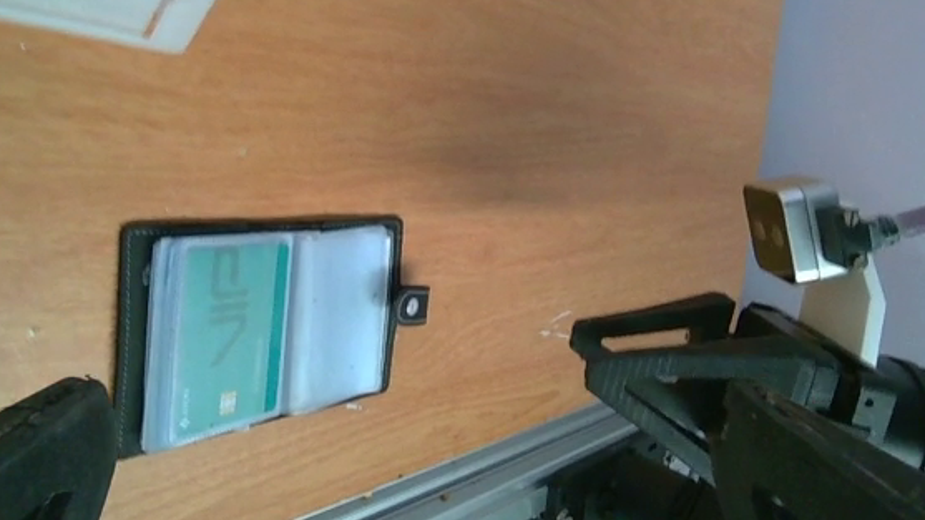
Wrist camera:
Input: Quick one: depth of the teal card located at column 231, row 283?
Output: The depth is 29.7cm.
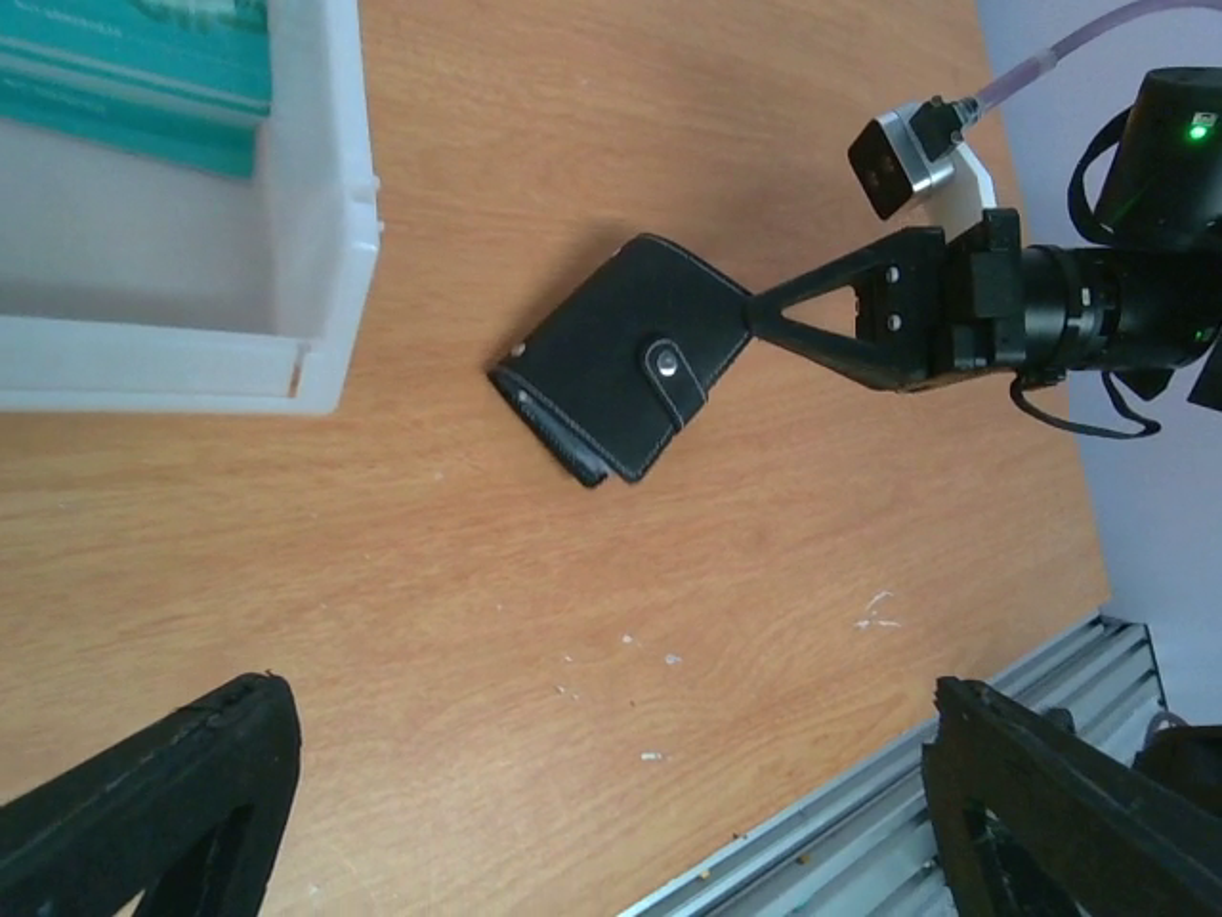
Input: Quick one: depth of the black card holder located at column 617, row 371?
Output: The depth is 32.8cm.
